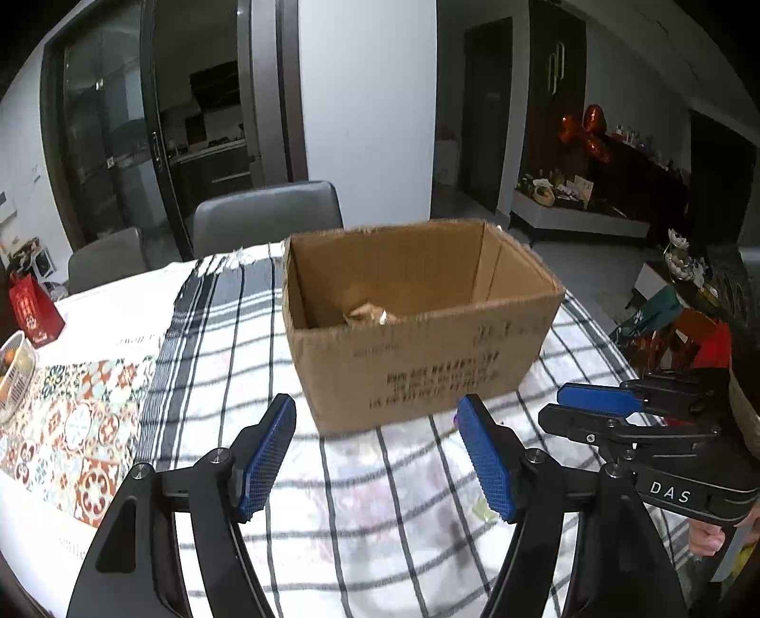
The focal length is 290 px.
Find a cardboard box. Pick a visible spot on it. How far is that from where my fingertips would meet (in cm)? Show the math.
Where the fingertips would meet: at (375, 399), depth ≈ 13.1 cm
Cardboard box: at (373, 370), depth ≈ 21.7 cm
Ahead = object depth - fingertip depth = 21.7 - 13.1 = 8.6 cm
Right of the fingertips ≈ -0.2 cm
Down from the fingertips ≈ 0.0 cm
Distance = √(ahead² + right² + down²) = √(8.6² + (-0.2)² + 0.0²) = 8.6 cm
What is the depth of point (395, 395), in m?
0.251
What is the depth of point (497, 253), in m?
0.311
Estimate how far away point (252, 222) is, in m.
0.614
